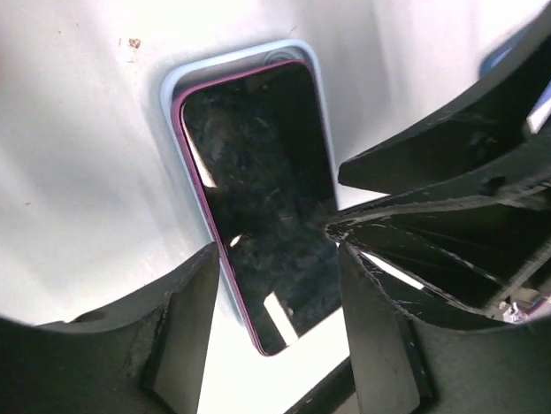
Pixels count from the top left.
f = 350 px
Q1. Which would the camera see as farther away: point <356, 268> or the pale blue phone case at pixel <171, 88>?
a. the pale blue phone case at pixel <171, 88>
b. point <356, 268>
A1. a

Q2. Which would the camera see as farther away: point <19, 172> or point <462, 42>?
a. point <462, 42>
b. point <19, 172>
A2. a

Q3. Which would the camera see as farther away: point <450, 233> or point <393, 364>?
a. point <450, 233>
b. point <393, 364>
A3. a

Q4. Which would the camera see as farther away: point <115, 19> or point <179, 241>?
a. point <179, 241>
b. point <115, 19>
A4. a

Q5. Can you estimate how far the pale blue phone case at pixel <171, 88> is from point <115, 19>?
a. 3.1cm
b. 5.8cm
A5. a

